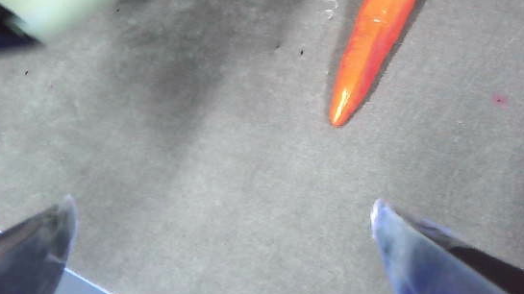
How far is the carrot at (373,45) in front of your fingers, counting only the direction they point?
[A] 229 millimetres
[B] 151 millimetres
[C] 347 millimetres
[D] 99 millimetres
[A]
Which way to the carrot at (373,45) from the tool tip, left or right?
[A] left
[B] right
[B]
